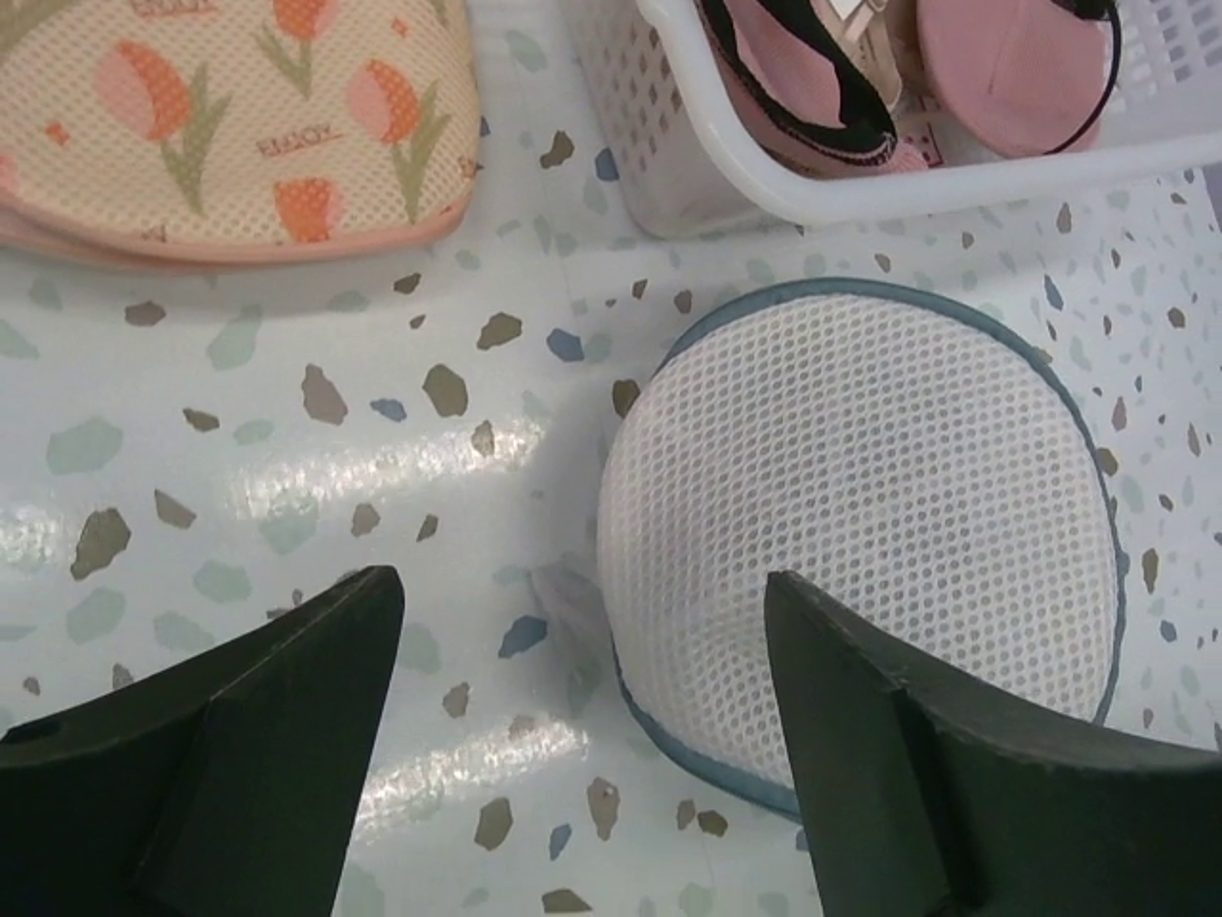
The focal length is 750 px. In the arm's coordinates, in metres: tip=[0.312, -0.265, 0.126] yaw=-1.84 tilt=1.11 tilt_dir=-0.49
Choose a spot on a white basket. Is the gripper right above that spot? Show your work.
White basket: at (694, 172)
Going straight down, the gripper lands at: (456, 604)
Error right in the picture ≈ 0.055 m
Error up in the picture ≈ 0.135 m
Picture right, in the arm's axes = (cos(yaw), sin(yaw)) = (cos(-1.84), sin(-1.84)) = (-0.266, -0.964)
Picture up, in the arm's axes = (-sin(yaw), cos(yaw)) = (0.964, -0.266)
Move = error right * picture right + error up * picture up = 0.055 * (-0.266, -0.964) + 0.135 * (0.964, -0.266) = (0.116, -0.089) m
Goal = tip + move = (0.312, -0.265) + (0.116, -0.089) = (0.428, -0.354) m
Length of the move = sqrt(0.116^2 + (-0.089)^2) = 0.146 m
Lined up (within 0.02 m)? 0.146 >= 0.02, so no
